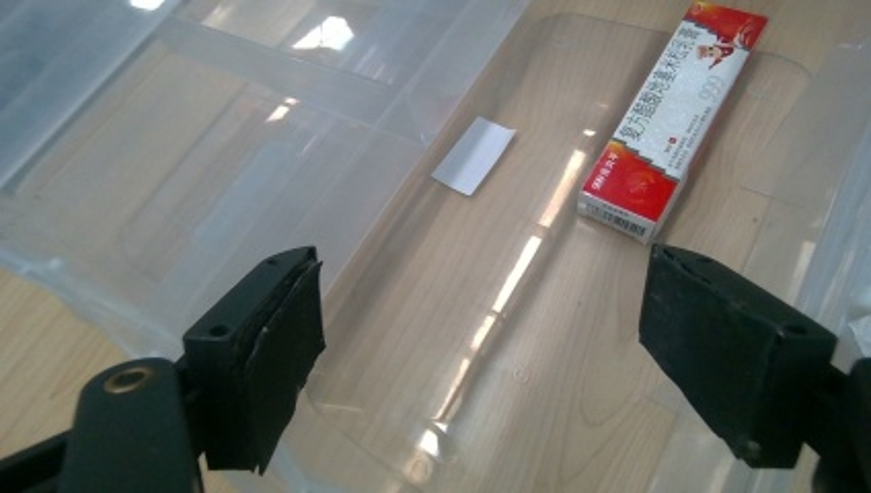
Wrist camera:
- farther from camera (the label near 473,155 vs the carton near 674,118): label
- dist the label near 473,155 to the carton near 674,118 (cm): 11.1
